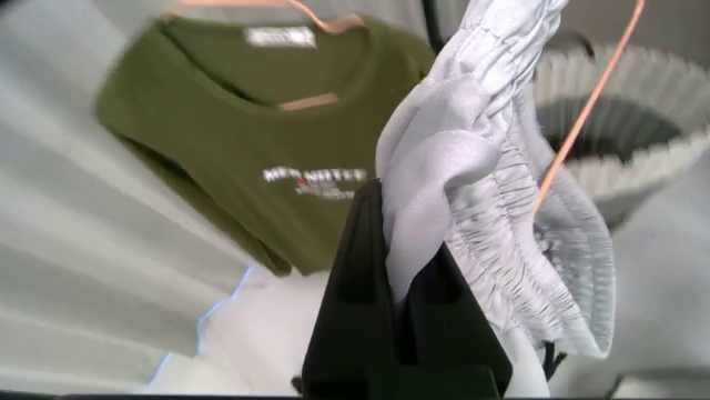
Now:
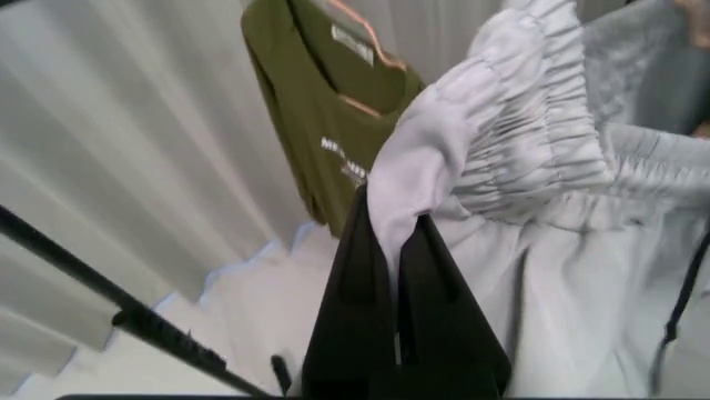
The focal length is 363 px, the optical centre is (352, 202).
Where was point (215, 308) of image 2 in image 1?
[217, 352]
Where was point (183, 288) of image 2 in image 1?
[177, 345]
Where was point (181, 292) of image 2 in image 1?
[176, 351]
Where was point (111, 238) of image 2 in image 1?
[79, 328]
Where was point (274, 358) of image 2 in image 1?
[294, 380]
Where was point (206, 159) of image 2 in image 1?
[152, 210]
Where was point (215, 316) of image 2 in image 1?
[220, 360]
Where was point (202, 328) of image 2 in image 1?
[211, 377]
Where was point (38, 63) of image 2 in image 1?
out of view
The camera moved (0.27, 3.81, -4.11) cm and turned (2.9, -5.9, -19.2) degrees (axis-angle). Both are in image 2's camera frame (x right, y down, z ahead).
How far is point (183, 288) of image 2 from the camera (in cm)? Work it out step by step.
Match in image 1: (177, 345)
Lens distortion: small
Without the rotation = (177, 345) rotated by (-2.9, 5.9, 19.2) degrees = (180, 301)
Disparity in y = 301 - 288 = 13 px
Pixels from centre = 301 - 202 = 99 px
Depth = (focal length * move down - pixels from centre * move ahead) / disparity = (363 * 3.81 - 99 * (-4.11)) / 13 = (1383.03 - (-406.89)) / 13 = 1789.92 / 13 = 137.7 cm
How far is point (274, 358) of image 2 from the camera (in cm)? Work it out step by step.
Match in image 1: (294, 380)
Lens distortion: small
Without the rotation = (294, 380) rotated by (-2.9, 5.9, 19.2) degrees = (272, 376)
Disparity in y = 376 - 358 = 18 px
Pixels from centre = 376 - 202 = 174 px
Depth = (focal length * move down - pixels from centre * move ahead) / disparity = (363 * 3.81 - 174 * (-4.11)) / 18 = (1383.03 - (-715.14)) / 18 = 2098.17 / 18 = 116.6 cm
